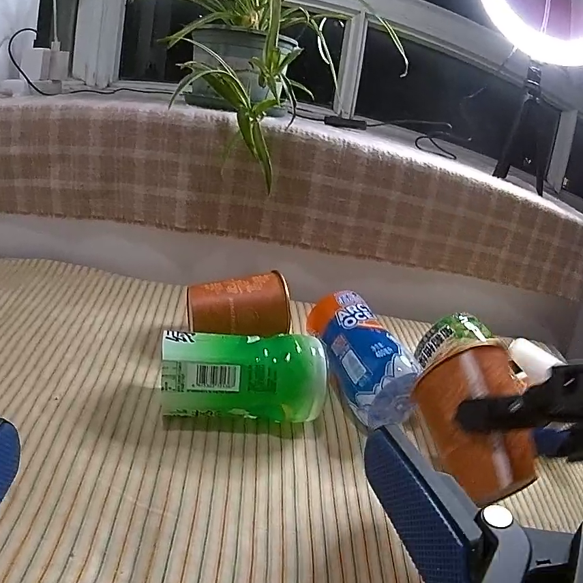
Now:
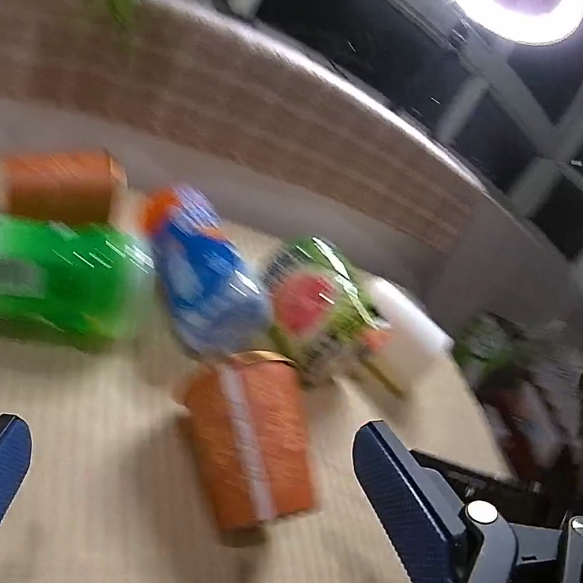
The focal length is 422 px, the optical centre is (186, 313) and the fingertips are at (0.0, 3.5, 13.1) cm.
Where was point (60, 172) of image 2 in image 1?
[239, 293]
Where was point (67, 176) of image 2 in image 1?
[246, 296]
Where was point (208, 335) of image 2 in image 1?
[380, 413]
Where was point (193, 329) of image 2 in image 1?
[367, 409]
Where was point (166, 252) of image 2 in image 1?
[333, 346]
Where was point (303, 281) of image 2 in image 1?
[451, 354]
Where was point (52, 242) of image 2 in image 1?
[245, 348]
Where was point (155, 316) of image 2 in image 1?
[334, 400]
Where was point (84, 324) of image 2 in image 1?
[280, 414]
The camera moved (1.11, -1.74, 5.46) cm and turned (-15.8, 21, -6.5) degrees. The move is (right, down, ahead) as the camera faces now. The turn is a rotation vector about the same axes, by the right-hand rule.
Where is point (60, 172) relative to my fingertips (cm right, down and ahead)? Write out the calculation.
Match in image 1: (239, 293)
Lens distortion: too large to triangulate
Depth ≈ 28.2 cm
Right of the camera ≈ -9.0 cm
Down from the camera ≈ -10.1 cm
From the fingertips = (right, down, depth) - fingertips = (-9.0, -10.1, 28.2) - (0.0, 3.5, 13.1) = (-9.0, -13.6, 15.1) cm
Between the fingers? no
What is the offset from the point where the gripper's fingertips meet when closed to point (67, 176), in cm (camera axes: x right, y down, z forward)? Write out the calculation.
Match in image 1: (246, 296)
Lens distortion: too large to triangulate
Depth ≈ 28.2 cm
Right of the camera ≈ -8.4 cm
Down from the camera ≈ -9.7 cm
From the fingertips = (right, down, depth) - fingertips = (-8.4, -9.7, 28.2) - (0.0, 3.5, 13.1) = (-8.4, -13.2, 15.1) cm
Between the fingers? no
